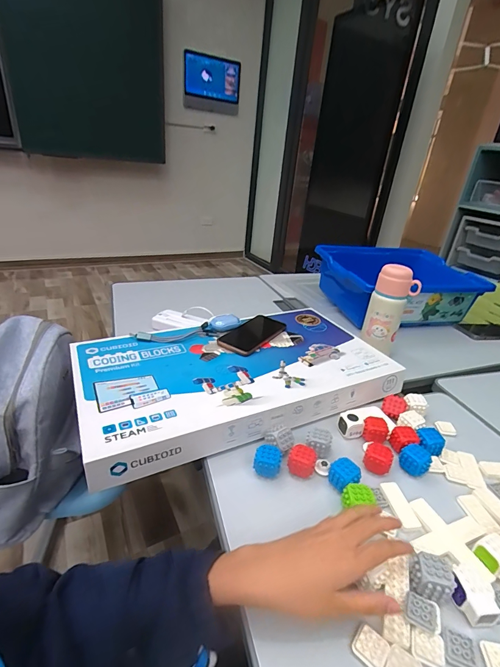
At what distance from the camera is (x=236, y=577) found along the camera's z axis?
0.307m

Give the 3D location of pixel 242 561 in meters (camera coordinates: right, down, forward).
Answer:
(-0.007, 0.211, 0.316)

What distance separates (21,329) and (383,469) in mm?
654

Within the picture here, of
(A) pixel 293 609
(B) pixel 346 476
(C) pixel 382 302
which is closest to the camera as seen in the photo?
(A) pixel 293 609

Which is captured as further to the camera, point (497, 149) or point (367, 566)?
point (497, 149)

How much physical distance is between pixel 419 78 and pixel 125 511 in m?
2.483

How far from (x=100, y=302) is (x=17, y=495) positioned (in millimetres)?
1948

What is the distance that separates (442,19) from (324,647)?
99.09 inches

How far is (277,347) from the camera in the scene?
683 millimetres

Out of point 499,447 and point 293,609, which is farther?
point 499,447

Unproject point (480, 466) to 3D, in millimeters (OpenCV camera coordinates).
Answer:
(346, 199, 512)

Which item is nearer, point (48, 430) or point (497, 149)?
point (48, 430)

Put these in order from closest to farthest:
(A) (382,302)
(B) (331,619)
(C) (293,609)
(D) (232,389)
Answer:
1. (C) (293,609)
2. (B) (331,619)
3. (D) (232,389)
4. (A) (382,302)

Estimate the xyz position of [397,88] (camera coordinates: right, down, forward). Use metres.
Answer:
(0.754, -1.252, 1.738)

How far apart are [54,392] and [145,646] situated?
0.428m

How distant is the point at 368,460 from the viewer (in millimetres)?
485

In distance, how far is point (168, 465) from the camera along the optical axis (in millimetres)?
456

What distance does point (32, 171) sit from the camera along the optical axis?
7.358 feet

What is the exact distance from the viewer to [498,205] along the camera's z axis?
6.857 feet

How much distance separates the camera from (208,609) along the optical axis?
301 millimetres

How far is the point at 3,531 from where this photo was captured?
59.5 cm

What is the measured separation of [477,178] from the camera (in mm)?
2215

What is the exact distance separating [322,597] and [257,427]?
0.780ft
